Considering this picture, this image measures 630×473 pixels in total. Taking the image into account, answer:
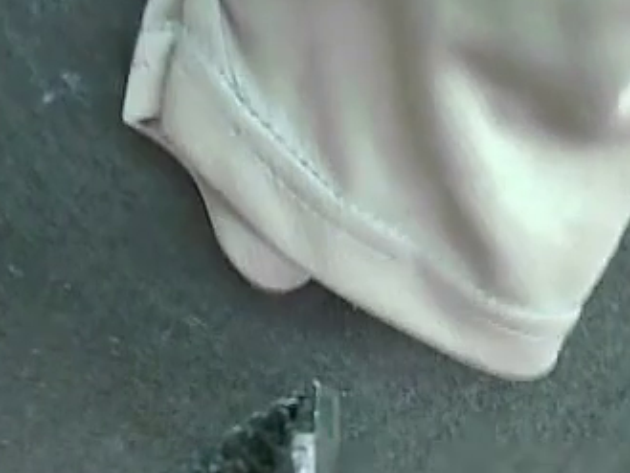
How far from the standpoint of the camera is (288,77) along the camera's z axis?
6.44 inches

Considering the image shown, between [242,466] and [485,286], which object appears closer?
[242,466]

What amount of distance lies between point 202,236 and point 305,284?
0.025 m

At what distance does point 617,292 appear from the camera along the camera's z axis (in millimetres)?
187

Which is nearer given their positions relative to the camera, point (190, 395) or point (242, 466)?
point (242, 466)

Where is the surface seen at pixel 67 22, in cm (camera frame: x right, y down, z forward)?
(-4.8, -4.2, 17.6)

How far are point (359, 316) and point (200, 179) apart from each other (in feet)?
0.155

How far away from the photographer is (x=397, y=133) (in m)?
0.159

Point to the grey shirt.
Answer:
(431, 117)

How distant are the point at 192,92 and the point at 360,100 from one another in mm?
33

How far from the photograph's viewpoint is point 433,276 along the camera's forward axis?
169 millimetres

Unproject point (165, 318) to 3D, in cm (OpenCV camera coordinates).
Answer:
(-3.4, 1.9, 20.0)

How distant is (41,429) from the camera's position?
0.705ft

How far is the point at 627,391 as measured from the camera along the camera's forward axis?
0.196 metres

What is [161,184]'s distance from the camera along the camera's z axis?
187mm

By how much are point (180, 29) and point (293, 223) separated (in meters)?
0.042

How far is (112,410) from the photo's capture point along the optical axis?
21.1 cm
